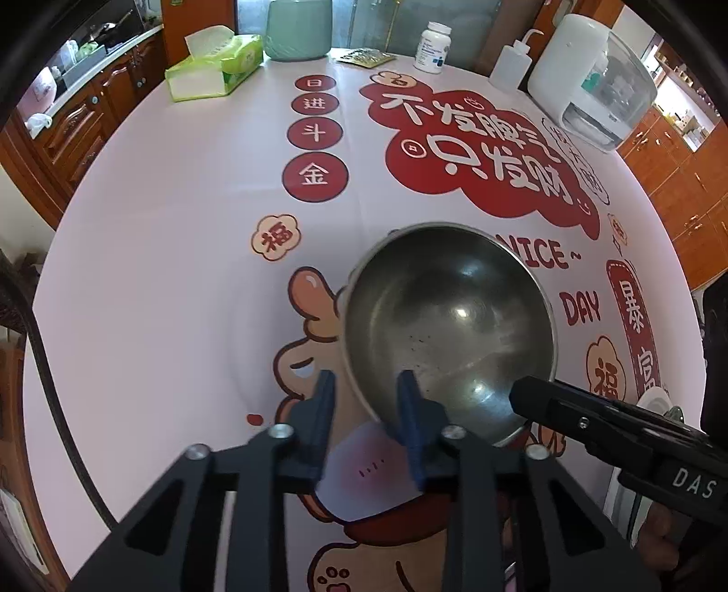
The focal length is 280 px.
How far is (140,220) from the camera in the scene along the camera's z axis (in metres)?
0.176

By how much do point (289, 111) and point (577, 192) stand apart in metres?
0.391

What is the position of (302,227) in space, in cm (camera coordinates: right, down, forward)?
(-4.3, -5.8, 19.2)

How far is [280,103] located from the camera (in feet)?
0.827

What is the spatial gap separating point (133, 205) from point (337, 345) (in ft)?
0.757

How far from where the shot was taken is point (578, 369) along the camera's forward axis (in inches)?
7.29

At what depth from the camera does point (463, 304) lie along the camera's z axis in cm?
15.4

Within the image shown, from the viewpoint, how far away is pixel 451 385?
144mm

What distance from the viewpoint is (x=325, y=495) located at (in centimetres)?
13.3

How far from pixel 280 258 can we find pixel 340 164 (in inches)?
4.23

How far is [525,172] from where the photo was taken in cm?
26.8

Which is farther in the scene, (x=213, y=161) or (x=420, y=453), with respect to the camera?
(x=213, y=161)

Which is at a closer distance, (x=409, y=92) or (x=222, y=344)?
(x=222, y=344)

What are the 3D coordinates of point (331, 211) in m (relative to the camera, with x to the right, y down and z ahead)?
(-0.023, -0.074, 0.201)

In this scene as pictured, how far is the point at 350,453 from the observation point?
14.4 cm

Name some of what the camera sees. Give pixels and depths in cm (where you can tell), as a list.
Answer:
- printed tablecloth [181,251]: 17.3 cm
- squeeze bottle [511,63]
- white appliance [587,82]
- green jar [298,27]
- steel bowl [448,328]: 15.4 cm
- pill bottle [432,47]

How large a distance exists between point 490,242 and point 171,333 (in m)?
0.202

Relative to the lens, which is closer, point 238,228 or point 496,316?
point 496,316
